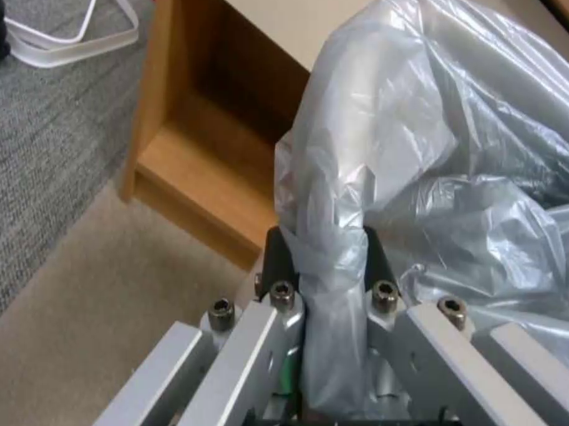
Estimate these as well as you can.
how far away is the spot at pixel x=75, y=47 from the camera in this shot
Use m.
0.512 m
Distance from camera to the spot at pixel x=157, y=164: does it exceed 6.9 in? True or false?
true
